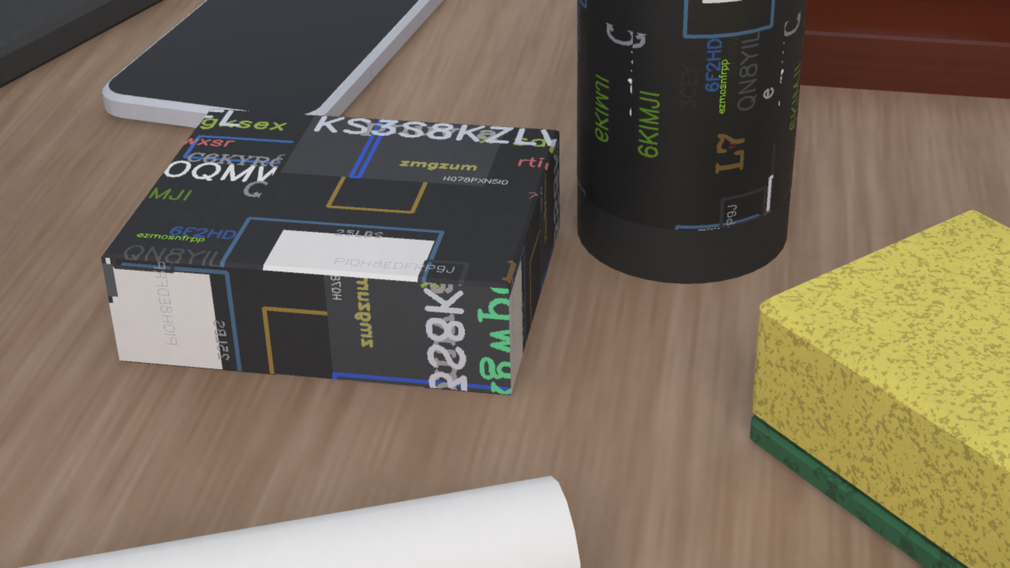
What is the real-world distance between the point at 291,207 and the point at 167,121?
0.369 feet

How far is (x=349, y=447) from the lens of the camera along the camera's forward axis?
338 millimetres

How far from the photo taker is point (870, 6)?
52.1 cm

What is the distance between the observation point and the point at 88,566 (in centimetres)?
27.2

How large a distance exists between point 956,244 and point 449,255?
0.106 m

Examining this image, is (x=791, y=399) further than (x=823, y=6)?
No

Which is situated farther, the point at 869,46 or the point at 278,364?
the point at 869,46

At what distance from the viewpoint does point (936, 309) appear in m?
0.314

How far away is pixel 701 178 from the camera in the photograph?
1.226ft

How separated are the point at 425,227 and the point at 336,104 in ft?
0.381

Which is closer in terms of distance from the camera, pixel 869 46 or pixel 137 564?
pixel 137 564

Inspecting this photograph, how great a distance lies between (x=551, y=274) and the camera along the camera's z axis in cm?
39.4

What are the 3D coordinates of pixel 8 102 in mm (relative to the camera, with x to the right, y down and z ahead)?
(-147, -54, 482)

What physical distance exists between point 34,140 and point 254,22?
0.083m

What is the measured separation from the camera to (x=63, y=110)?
0.476 metres

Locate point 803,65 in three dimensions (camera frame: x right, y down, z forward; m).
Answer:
(0.088, -0.064, 0.477)

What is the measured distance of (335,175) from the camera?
37.8cm

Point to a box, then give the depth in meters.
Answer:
[341,251], 0.350 meters
